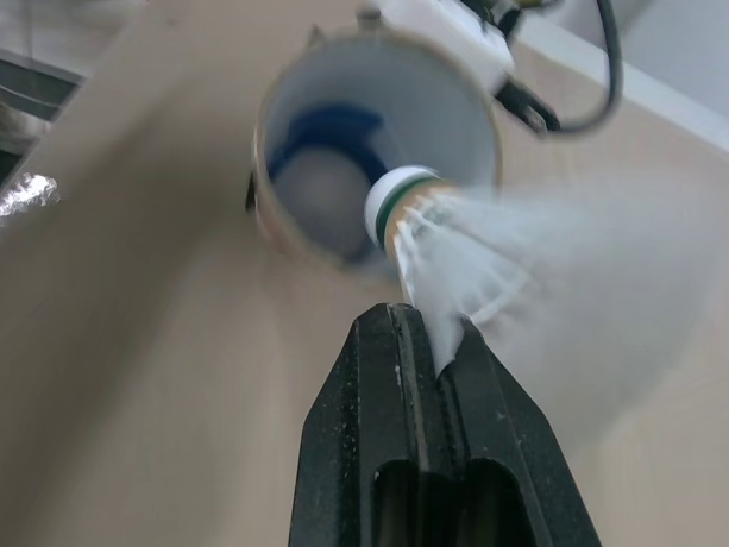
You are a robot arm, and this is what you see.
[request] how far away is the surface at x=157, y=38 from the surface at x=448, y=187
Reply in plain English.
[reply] ~25.9 cm
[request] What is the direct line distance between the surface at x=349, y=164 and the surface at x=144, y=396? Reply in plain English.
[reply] Around 12.7 cm.
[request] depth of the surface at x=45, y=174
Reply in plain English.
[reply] Looks like 21.1 cm.
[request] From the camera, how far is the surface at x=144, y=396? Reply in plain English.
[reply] About 17.9 cm from the camera.
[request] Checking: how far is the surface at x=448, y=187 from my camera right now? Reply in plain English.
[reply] Somewhere near 11.4 cm.
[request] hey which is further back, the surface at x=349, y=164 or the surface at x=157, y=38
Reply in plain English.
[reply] Looks like the surface at x=157, y=38.
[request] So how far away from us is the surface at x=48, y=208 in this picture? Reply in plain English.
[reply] Around 20.3 cm.
